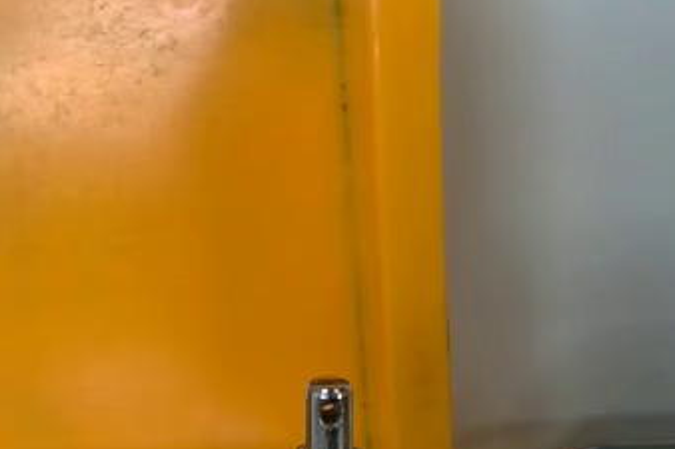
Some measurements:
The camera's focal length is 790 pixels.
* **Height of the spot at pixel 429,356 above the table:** 7.0 centimetres
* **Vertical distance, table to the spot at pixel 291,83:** 0.0 centimetres
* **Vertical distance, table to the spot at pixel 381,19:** 7.0 centimetres
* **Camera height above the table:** 25.6 centimetres
